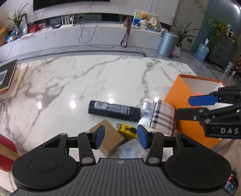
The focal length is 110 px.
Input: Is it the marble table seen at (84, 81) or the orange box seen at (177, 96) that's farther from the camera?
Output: My answer is the marble table.
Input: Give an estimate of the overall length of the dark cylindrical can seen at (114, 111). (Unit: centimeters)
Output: Estimated 13.3 cm.
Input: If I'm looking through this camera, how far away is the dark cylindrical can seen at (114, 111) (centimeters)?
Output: 27.7 cm or so.
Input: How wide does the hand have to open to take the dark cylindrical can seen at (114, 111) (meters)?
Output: Looks like 0.037 m.
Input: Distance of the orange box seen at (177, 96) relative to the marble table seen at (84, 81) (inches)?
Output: Around 12.0 in.
